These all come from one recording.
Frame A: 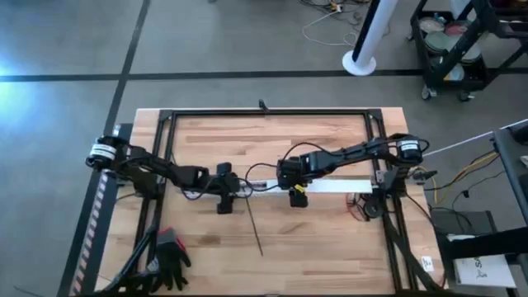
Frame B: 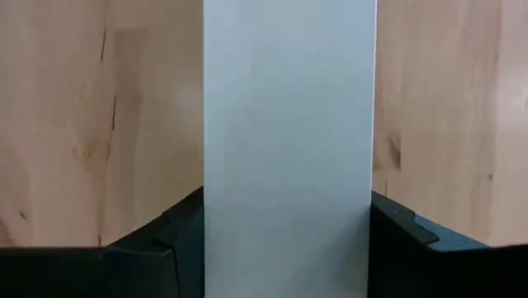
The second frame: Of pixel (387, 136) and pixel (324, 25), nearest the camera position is pixel (324, 25).
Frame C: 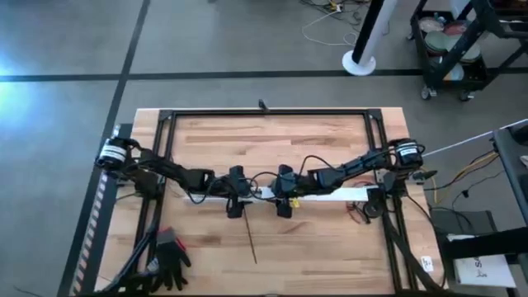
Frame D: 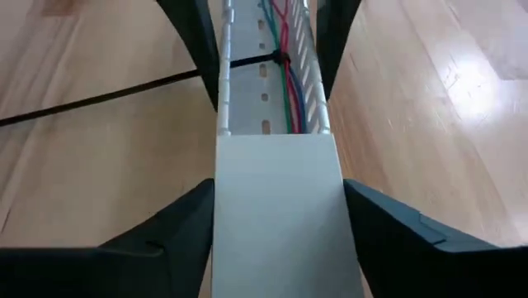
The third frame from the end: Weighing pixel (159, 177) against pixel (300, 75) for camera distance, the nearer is pixel (300, 75).
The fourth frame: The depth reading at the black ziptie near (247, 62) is 16.5 centimetres.
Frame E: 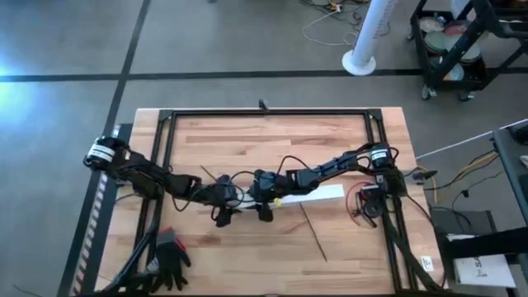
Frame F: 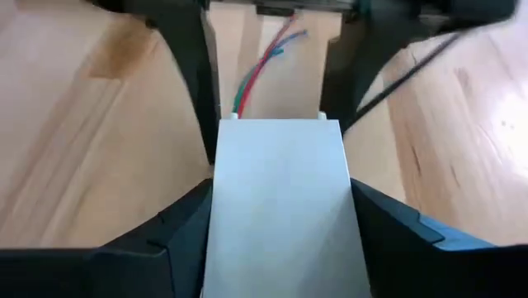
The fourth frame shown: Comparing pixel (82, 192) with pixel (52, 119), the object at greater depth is pixel (52, 119).
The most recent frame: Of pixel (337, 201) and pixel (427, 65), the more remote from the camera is pixel (427, 65).
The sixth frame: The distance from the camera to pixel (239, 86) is 17.4 centimetres.
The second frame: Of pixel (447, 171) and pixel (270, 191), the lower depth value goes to pixel (270, 191).
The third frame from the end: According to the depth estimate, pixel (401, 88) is 18.6 centimetres from the camera.
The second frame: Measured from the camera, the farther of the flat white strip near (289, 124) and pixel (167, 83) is pixel (167, 83).
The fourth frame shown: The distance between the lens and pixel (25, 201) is 14.3 centimetres.
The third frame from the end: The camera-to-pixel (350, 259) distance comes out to 9.3 centimetres.
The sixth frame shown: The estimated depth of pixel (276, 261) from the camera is 8.4 centimetres.
